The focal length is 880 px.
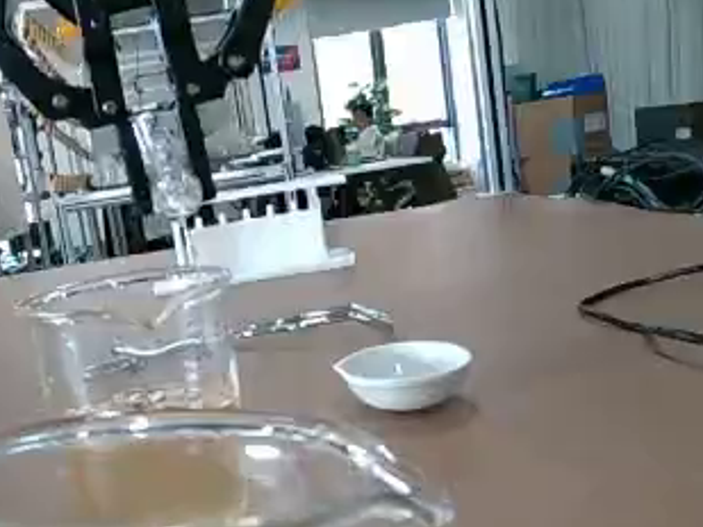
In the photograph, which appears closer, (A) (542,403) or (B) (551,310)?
(A) (542,403)

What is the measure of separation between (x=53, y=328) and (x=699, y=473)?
9.43 inches

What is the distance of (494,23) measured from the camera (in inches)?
59.18

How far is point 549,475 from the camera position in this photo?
1.149 ft

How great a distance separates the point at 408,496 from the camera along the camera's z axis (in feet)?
0.627

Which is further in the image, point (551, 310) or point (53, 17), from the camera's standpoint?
point (551, 310)

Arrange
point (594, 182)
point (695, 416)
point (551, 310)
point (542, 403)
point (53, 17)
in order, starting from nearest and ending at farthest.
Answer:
point (53, 17)
point (695, 416)
point (542, 403)
point (551, 310)
point (594, 182)

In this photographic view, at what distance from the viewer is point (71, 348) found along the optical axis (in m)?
0.284

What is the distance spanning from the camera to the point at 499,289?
0.730 m

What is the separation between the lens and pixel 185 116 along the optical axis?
319 mm

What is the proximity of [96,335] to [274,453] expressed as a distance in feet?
0.461

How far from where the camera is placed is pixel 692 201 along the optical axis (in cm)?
109.4

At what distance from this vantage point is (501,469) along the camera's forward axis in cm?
36.1

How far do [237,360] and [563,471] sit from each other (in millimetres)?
296

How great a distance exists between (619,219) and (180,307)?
0.821m

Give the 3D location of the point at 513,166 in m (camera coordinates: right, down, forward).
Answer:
(0.267, -0.160, 1.553)

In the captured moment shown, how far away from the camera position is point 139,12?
316mm

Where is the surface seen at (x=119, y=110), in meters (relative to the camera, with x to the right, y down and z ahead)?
(-0.086, -0.056, 0.322)

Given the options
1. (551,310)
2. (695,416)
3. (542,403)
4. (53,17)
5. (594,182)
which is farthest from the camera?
(594,182)

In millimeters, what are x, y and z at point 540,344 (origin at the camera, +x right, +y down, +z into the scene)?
(112, 50, 547)

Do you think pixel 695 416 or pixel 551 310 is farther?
pixel 551 310

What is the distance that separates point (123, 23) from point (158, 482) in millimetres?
207

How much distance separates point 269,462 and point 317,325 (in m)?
0.515
